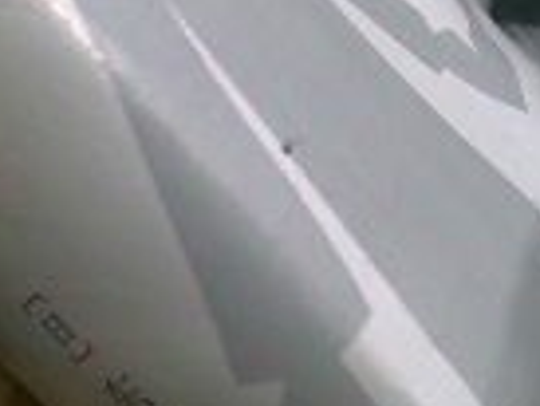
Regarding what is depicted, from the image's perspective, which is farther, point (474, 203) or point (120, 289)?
point (474, 203)

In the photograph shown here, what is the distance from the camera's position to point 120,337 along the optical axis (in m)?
0.07

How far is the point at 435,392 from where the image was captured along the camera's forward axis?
2.93 inches

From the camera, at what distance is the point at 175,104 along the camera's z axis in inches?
2.76

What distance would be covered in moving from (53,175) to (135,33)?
0.046 ft

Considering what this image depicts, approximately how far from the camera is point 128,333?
0.234 feet

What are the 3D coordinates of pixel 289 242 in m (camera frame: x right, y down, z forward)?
(0.001, 0.003, 0.072)

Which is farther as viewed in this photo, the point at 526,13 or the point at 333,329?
the point at 526,13

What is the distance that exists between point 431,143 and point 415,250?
17mm

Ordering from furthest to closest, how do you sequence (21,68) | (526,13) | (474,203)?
(526,13) → (474,203) → (21,68)

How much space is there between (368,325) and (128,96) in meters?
0.03

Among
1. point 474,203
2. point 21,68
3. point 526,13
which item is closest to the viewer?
point 21,68

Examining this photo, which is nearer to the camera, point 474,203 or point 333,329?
point 333,329

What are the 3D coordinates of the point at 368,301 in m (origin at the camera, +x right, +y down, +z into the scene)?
(0.008, 0.008, 0.074)

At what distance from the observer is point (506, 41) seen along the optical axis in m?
0.13

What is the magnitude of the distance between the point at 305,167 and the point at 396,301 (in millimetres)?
14

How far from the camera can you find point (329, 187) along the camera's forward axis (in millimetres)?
79

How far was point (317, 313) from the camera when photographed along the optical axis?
0.07 meters

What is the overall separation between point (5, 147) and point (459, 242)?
0.05m

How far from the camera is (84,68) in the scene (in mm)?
67

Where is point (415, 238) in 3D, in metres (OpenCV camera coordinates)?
(0.014, 0.003, 0.084)

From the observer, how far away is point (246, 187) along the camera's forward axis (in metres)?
0.07

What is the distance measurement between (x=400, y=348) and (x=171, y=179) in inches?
0.96
